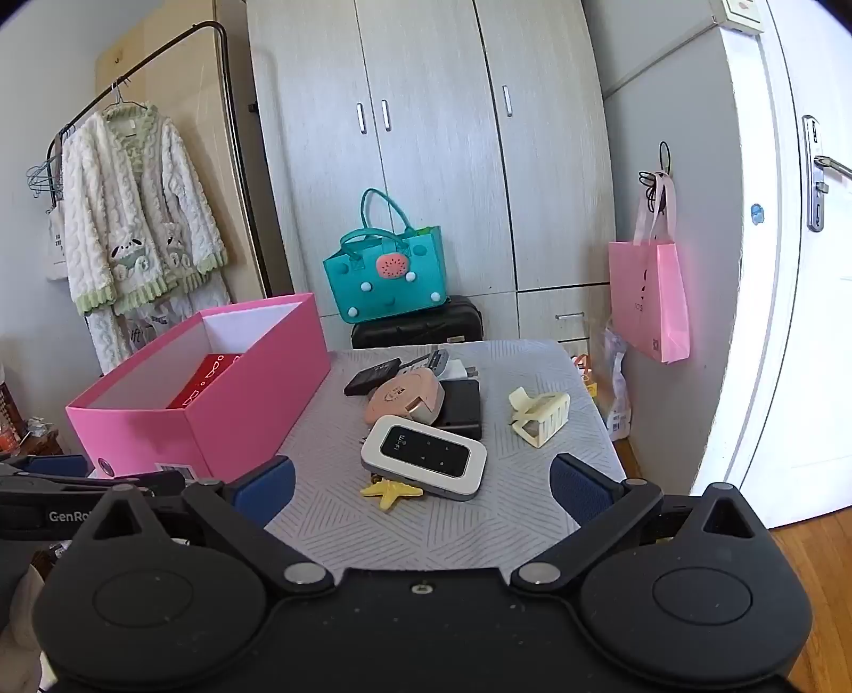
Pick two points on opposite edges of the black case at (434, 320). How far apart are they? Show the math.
Physical size ≈ 34.7 cm
Edge pixels: (354, 326), (481, 317)
Size in the image = √((481 − 354)² + (326 − 317)²) = 127 px
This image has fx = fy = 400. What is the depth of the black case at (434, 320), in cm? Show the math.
Distance from the camera = focal length × physical size / size in the image = 400 × 34.7 / 127 = 109.3 cm
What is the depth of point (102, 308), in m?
0.838
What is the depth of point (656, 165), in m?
0.761
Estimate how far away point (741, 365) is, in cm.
57.6
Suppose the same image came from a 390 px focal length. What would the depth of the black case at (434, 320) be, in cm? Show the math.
Distance from the camera = focal length × physical size / size in the image = 390 × 34.7 / 127 = 106.6 cm
